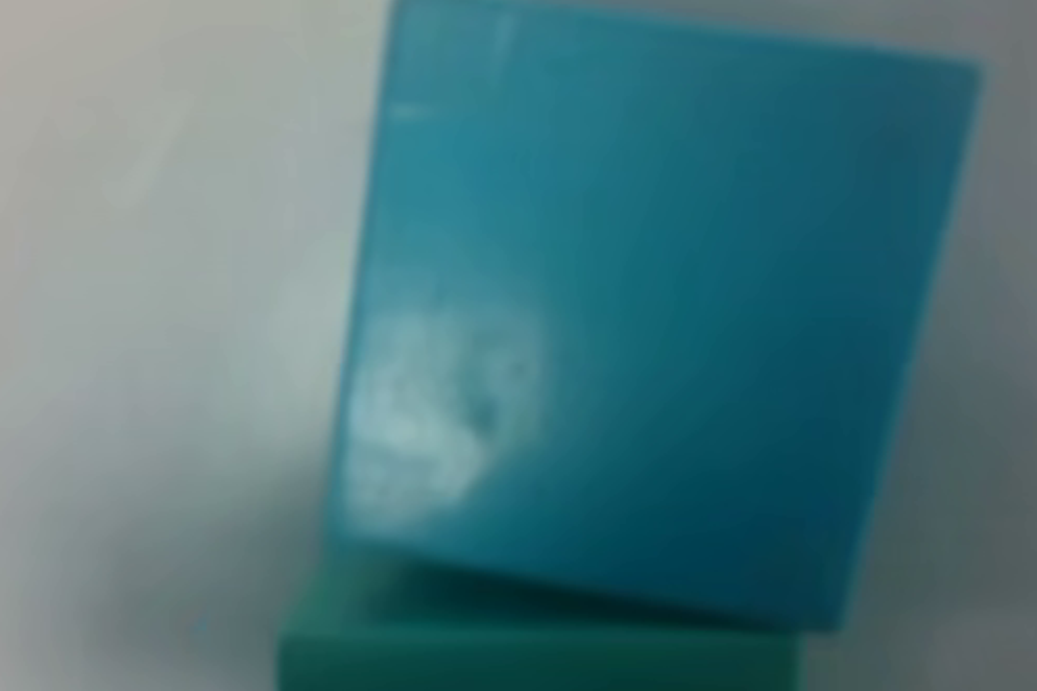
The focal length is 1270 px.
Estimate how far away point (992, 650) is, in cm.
13.5
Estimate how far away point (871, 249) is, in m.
0.092
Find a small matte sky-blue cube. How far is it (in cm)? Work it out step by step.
Location: (652, 234)
Endpoints: (600, 592), (689, 23)
Size in pixels = √((689 - 600)² + (592 - 23)²) = 576 px
Real size ≈ 4.3 cm
Distance = focal length × real size / size in pixels = 1270 × 4.3 / 576 = 9.5 cm
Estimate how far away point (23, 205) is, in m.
0.138
